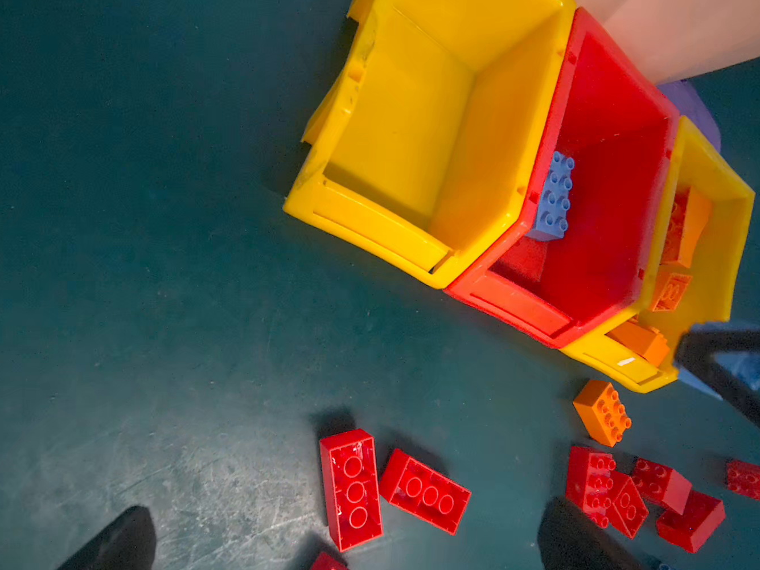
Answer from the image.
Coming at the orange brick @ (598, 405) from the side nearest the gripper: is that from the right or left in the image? Left.
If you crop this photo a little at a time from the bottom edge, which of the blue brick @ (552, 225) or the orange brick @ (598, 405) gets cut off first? The orange brick.
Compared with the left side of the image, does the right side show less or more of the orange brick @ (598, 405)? More.
